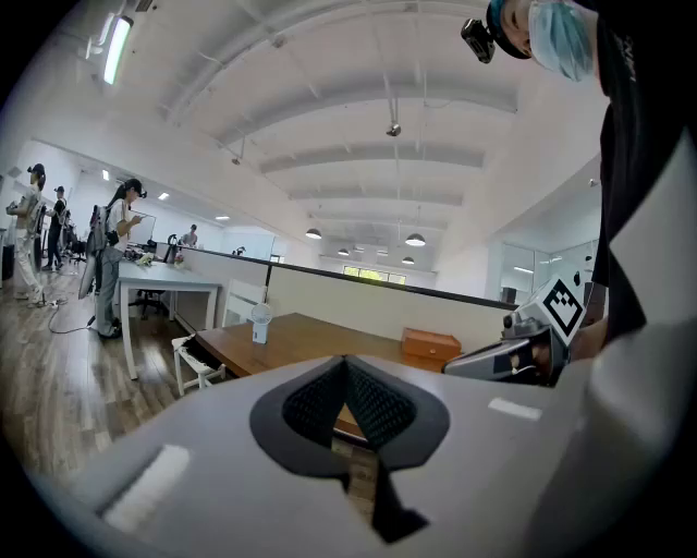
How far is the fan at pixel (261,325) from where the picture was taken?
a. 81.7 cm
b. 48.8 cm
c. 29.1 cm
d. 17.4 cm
b
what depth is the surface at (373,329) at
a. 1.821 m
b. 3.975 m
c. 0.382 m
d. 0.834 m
d
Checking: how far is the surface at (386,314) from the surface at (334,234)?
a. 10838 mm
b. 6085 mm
b
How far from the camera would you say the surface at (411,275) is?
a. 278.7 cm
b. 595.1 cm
b
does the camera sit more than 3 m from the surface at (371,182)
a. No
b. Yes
b
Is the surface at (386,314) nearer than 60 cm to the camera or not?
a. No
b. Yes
a
